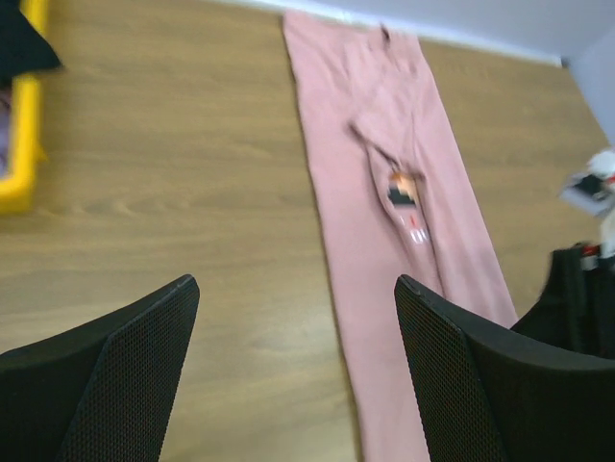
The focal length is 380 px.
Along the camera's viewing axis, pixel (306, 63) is 0.50 m out.
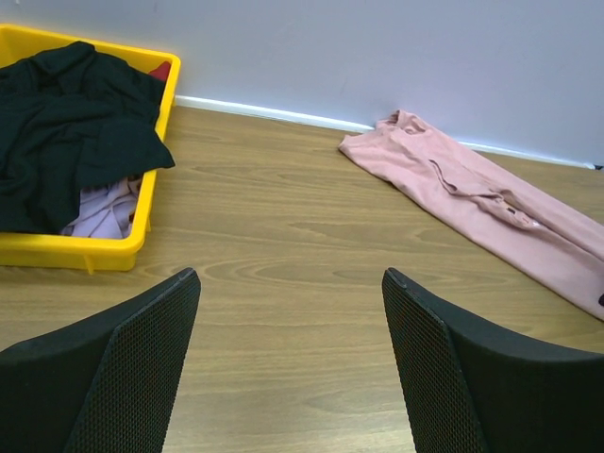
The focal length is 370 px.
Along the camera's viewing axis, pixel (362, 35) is 0.57 m out.
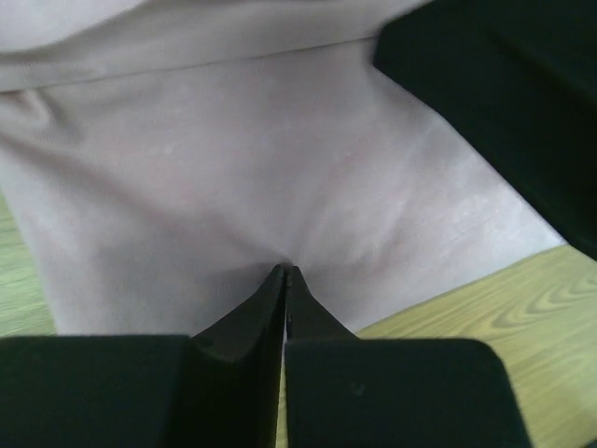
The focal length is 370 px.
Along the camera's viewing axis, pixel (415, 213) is 0.17 m out.
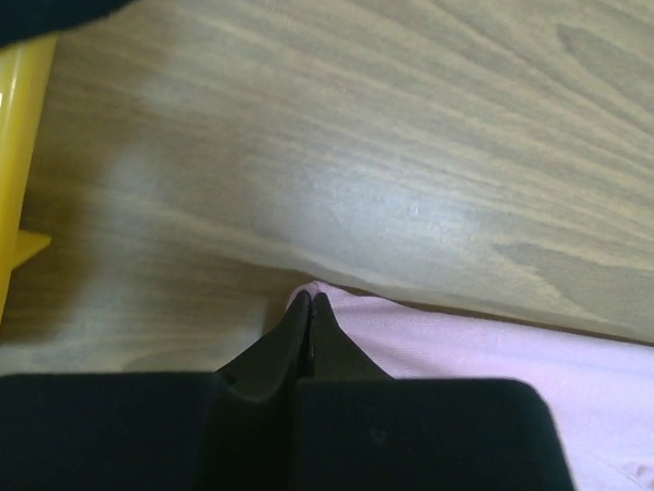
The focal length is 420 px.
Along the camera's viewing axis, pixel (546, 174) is 0.19 m out.
